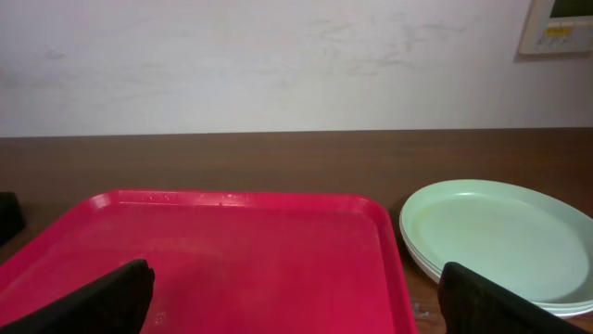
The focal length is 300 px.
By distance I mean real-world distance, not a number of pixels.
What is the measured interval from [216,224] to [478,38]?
1.700 ft

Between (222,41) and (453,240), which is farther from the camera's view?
(222,41)

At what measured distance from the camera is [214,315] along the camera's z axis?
263 mm

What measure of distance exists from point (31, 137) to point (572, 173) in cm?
103.6

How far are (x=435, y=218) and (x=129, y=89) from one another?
23.86 inches

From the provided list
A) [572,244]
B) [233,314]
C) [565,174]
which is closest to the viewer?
[233,314]

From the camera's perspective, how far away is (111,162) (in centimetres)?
54.1

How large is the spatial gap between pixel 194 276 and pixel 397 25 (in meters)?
0.491

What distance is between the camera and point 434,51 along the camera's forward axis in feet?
1.715

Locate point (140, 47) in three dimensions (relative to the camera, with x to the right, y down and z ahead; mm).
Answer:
(-291, -224, 567)

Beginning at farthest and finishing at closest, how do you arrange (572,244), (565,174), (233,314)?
(565,174)
(572,244)
(233,314)

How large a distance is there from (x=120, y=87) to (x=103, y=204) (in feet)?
0.980

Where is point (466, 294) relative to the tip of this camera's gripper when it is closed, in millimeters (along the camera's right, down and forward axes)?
(46, 0, -15)

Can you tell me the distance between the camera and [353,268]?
0.301m

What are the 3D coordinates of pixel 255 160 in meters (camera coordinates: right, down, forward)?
(-0.066, -0.008, 0.519)

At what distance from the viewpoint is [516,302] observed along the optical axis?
0.218ft

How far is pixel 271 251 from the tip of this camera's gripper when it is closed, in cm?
24.2

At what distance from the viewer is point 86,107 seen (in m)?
0.639

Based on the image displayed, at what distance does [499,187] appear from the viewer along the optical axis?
37.7 centimetres

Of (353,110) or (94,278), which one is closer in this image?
(94,278)

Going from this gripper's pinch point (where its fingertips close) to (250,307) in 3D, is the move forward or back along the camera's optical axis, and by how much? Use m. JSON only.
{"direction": "forward", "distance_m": 0.173}

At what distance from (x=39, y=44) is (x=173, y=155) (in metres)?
0.350

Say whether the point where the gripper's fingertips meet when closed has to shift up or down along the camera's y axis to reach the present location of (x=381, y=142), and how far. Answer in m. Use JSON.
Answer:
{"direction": "up", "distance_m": 0.078}

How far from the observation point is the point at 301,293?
27.8 centimetres

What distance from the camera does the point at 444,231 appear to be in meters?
0.332

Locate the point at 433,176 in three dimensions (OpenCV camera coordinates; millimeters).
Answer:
(207, 16, 445)
